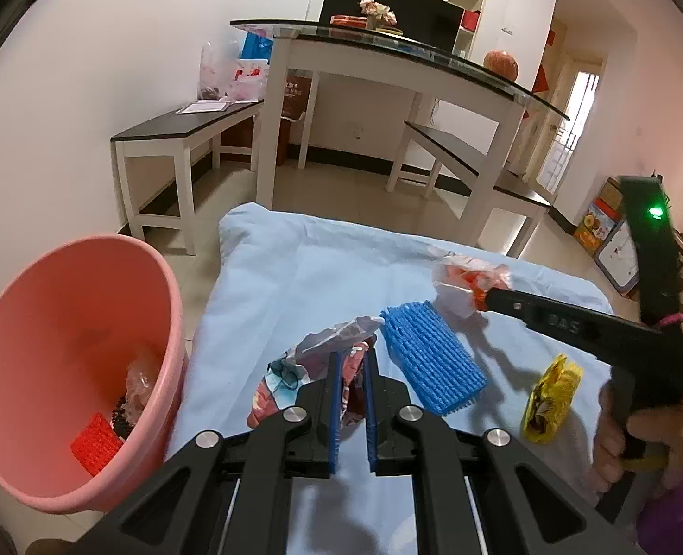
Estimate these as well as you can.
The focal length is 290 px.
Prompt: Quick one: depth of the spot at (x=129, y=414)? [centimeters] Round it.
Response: ~21 centimeters

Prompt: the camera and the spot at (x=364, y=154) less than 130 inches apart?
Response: yes

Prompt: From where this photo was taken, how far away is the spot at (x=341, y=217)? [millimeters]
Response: ~1322 millimeters

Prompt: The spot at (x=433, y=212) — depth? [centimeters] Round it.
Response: ~158 centimeters

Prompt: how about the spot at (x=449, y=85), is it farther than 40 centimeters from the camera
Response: yes

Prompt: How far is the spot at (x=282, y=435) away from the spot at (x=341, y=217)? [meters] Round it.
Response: ~1.29 meters

